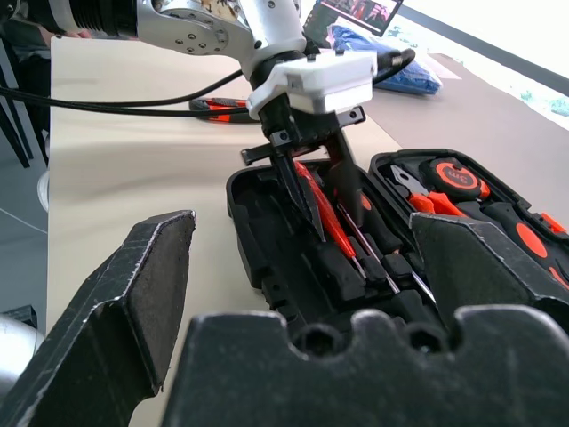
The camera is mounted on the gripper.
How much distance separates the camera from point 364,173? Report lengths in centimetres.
32.9 centimetres
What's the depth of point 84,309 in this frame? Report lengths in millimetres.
57 millimetres
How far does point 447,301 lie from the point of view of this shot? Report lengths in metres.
0.084 metres
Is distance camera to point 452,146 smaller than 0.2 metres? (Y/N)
N
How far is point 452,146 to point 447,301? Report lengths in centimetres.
44.1 centimetres
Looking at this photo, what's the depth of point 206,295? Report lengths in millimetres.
235 millimetres
